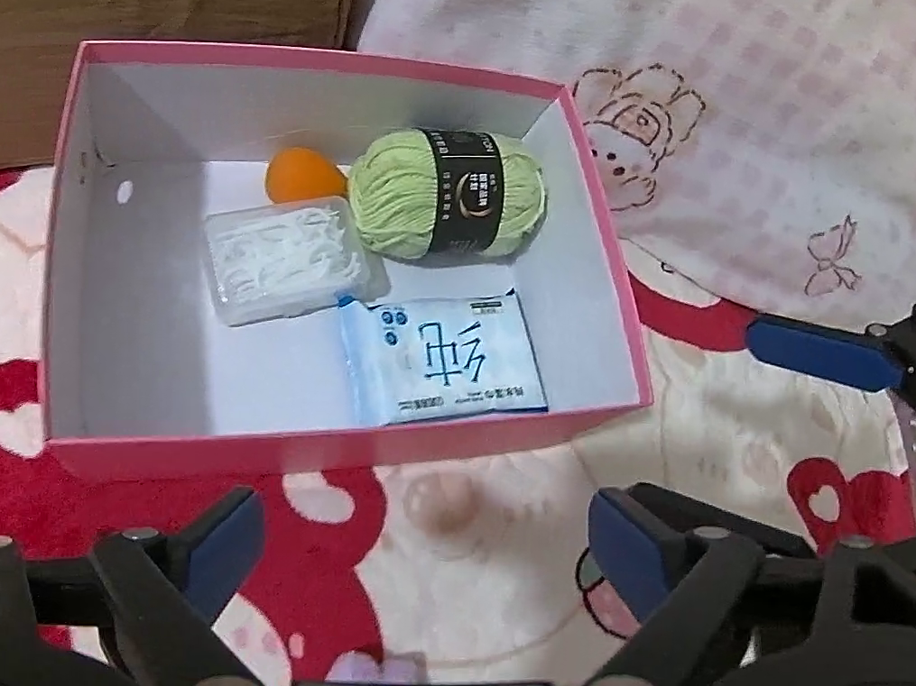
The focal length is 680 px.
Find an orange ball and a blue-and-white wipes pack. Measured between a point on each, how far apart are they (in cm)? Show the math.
Orange ball: at (299, 172), depth ≈ 37.2 cm
Blue-and-white wipes pack: at (443, 358), depth ≈ 38.7 cm
Gap across the image ≈ 13.4 cm
Depth gap = 38.7 − 37.2 = 1.5 cm
Distance = √(gap across the image² + depth gap²) = √(13.4² + 1.5²) = 13.5 cm
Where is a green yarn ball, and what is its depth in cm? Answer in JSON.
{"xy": [448, 196], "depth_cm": 36.3}
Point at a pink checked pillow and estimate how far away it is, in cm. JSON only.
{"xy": [726, 11], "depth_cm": 34.8}
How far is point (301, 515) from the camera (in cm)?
34.5
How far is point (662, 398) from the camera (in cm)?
45.4
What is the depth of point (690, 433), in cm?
45.2
